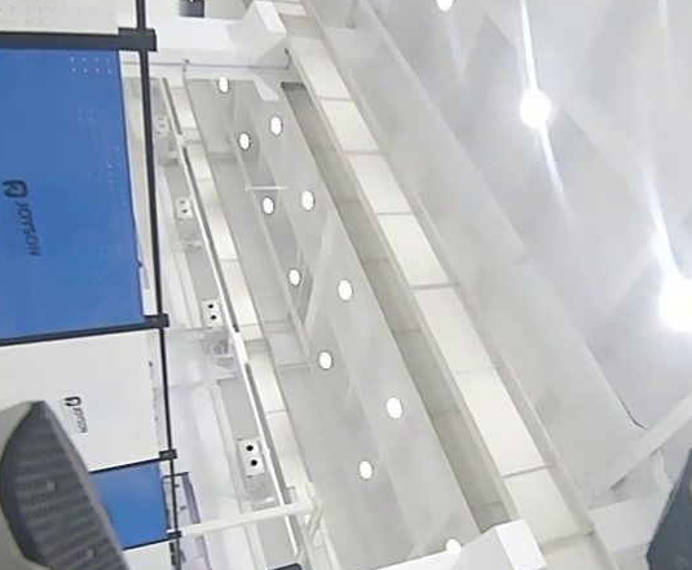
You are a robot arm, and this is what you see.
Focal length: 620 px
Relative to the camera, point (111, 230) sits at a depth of 2.858 m.
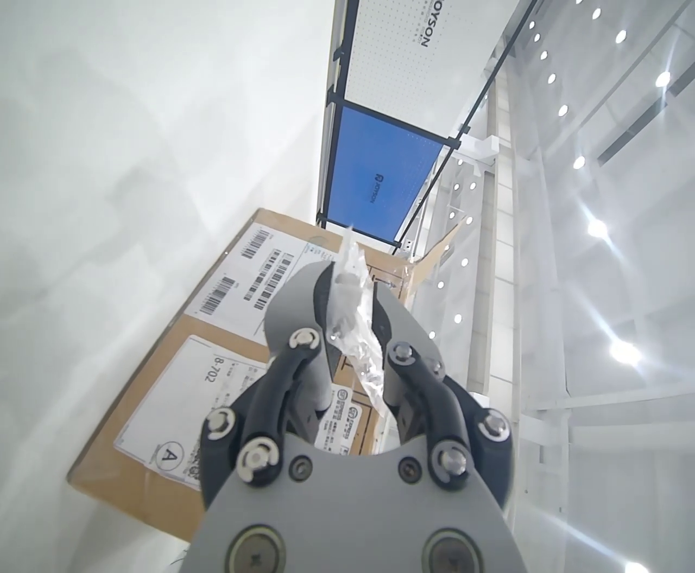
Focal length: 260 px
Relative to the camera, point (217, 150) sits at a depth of 0.160 m.
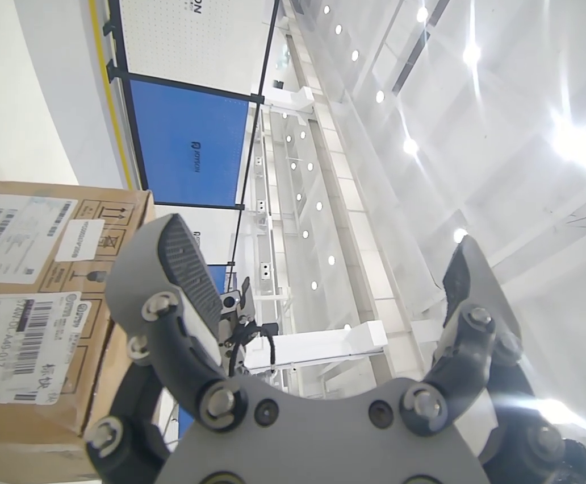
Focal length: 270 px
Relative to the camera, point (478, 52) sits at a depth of 3.943 m.
